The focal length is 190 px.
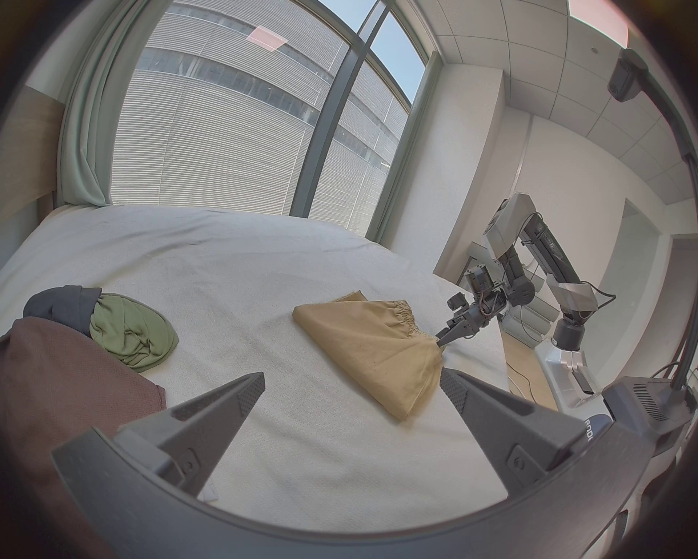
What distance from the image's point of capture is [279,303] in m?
0.362

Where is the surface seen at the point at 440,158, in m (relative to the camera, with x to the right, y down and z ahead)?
(0.980, -1.306, 1.687)

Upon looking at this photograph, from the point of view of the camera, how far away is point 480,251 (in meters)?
1.931

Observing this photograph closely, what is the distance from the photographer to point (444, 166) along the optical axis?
5.527 ft

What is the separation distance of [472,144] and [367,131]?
1.118 m

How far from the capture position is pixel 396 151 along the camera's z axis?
1759 millimetres

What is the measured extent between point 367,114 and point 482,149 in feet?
4.049

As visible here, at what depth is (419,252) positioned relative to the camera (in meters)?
2.016

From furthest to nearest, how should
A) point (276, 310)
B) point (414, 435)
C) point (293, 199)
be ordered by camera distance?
point (293, 199) > point (276, 310) > point (414, 435)

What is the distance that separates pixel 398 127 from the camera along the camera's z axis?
1732 mm

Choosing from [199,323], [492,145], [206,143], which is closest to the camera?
[199,323]

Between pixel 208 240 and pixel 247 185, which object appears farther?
pixel 247 185

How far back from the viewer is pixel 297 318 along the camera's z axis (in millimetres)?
324

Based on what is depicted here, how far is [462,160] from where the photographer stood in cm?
158.1

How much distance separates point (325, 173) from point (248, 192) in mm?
657

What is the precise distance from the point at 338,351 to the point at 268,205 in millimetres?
1351

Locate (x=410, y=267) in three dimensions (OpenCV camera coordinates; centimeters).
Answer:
(35.4, -7.3, 105.8)

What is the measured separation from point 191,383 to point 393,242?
2.174 meters

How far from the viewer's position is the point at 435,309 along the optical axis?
23.69 inches

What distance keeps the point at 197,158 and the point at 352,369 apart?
127.9cm

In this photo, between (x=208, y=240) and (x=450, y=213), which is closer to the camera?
(x=208, y=240)

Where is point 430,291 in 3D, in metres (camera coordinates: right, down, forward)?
(0.349, 0.049, 0.768)

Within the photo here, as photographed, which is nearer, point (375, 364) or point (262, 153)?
point (375, 364)
